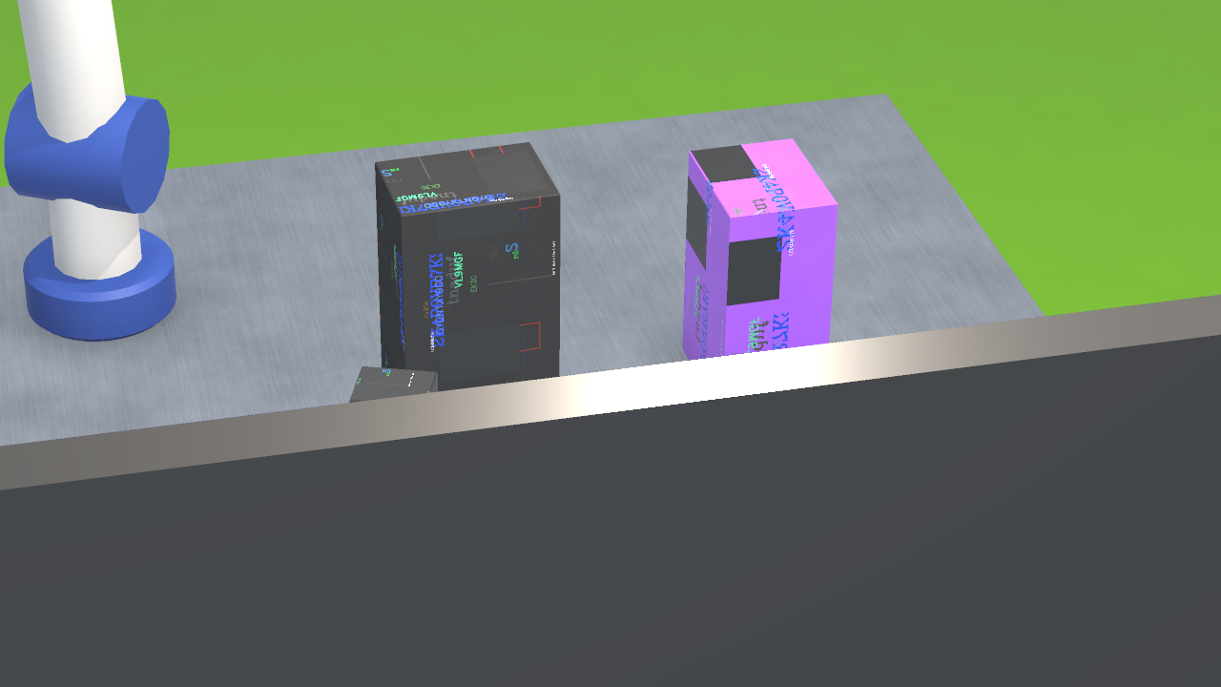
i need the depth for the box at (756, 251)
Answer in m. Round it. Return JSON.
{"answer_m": 1.7}
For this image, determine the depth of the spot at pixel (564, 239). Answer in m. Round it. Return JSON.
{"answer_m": 1.9}
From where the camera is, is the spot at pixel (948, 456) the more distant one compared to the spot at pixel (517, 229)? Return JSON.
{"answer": false}
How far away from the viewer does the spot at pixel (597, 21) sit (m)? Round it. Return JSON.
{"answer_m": 3.6}
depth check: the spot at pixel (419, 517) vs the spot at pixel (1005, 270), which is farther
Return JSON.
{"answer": "spot at pixel (1005, 270)"}
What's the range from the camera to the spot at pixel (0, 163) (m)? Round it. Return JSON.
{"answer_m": 3.3}
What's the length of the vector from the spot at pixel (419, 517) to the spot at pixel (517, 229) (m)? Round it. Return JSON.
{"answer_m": 0.8}
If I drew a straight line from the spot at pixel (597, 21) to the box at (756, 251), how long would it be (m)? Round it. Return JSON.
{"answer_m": 2.0}
